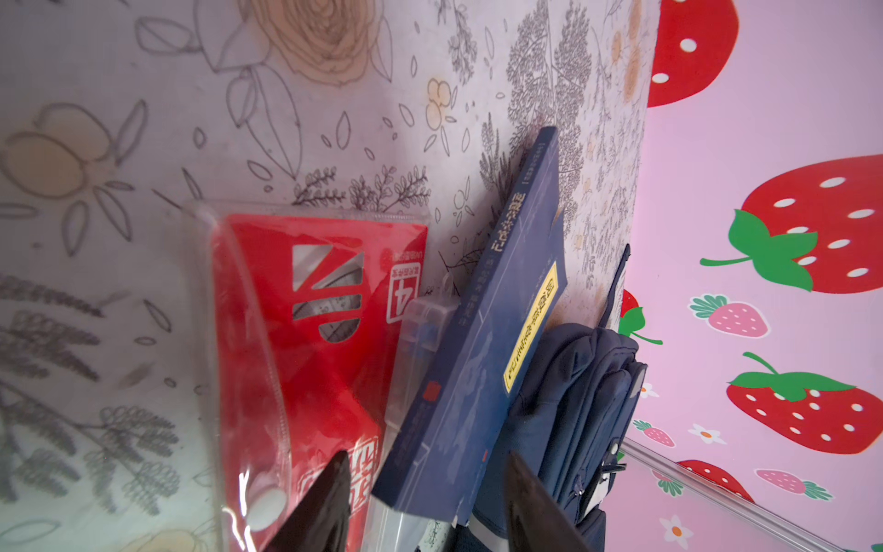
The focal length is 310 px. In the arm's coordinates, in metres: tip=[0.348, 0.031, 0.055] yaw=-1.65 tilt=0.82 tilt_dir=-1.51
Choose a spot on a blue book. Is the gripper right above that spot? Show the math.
Blue book: pixel (430, 476)
Going straight down, the gripper lands at: (403, 449)
Error right in the image ≈ 0.010 m
Error up in the image ≈ -0.018 m
Image right, in the arm's axes = (cos(yaw), sin(yaw)) = (cos(-1.65), sin(-1.65)) = (-0.079, -0.997)
Image up, in the arm's axes = (-sin(yaw), cos(yaw)) = (0.997, -0.079)
Move = error right * image right + error up * image up = 0.010 * (-0.079, -0.997) + (-0.018) * (0.997, -0.079) = (-0.019, -0.009) m
Target = tip + move = (0.348, 0.031) + (-0.019, -0.009) = (0.329, 0.022) m
Distance to move = sqrt((-0.019)^2 + (-0.009)^2) = 0.021 m
Lined up (within 0.02 m)? 0.021 >= 0.02, so no
